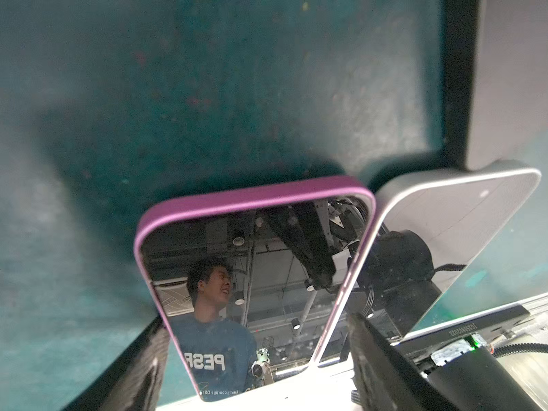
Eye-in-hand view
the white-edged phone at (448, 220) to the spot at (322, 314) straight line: 2.6 in
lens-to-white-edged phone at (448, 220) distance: 3.9 in
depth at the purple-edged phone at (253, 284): 3.3 in
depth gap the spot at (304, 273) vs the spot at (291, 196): 1.0 in
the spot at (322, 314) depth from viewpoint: 4.5 in
